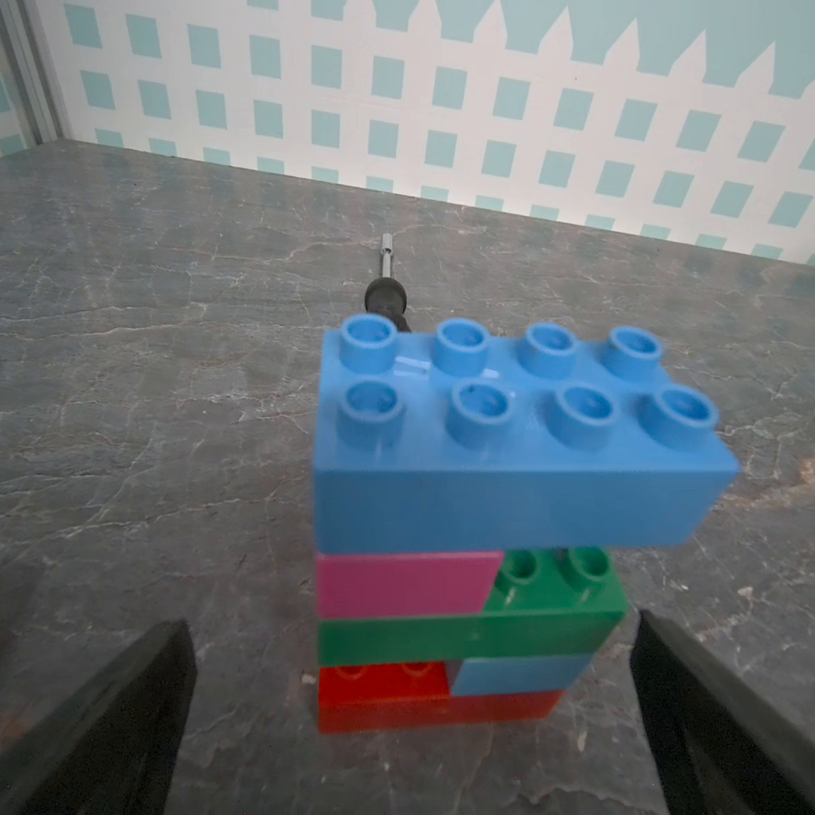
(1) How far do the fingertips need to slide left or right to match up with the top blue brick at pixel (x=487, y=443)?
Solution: right 11 millimetres
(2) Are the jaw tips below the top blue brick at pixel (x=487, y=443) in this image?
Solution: yes
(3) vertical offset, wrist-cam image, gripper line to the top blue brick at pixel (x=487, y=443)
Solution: up 54 millimetres
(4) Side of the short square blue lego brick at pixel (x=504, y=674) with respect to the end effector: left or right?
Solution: right
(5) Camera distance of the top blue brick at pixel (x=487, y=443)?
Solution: 63 millimetres
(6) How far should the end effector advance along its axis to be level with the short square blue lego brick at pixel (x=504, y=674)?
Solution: 5 millimetres
